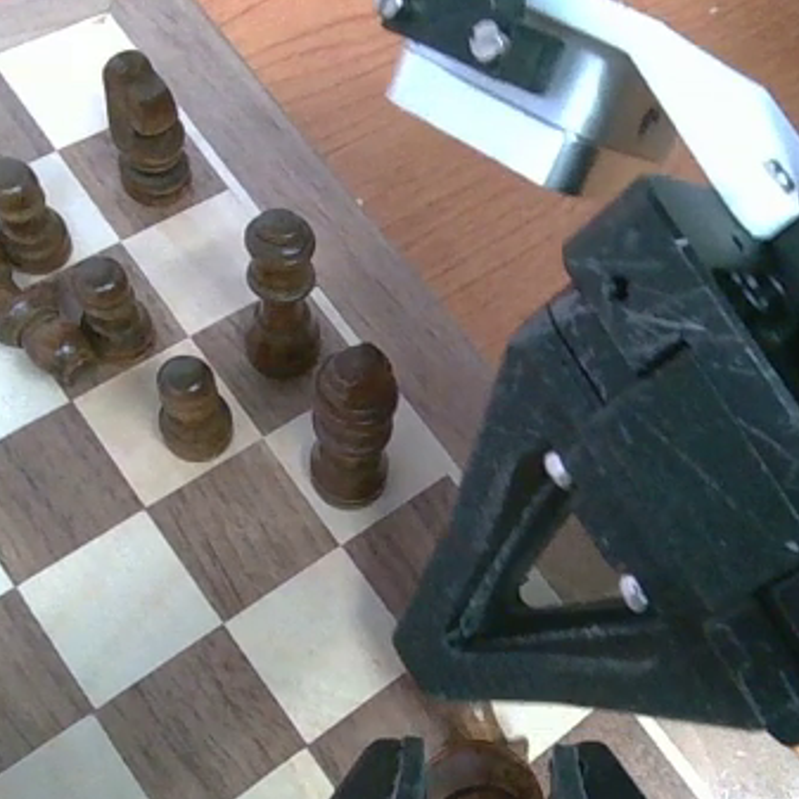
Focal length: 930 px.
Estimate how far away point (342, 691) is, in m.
0.192
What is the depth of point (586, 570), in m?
0.212
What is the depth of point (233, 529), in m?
0.201
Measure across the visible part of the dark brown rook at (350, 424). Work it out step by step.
Physical size ~ 1.5 cm
Edges: (313, 423), (391, 427)
Size in pixels = sqrt((391 - 313)**2 + (427 - 423)**2) = 78 px
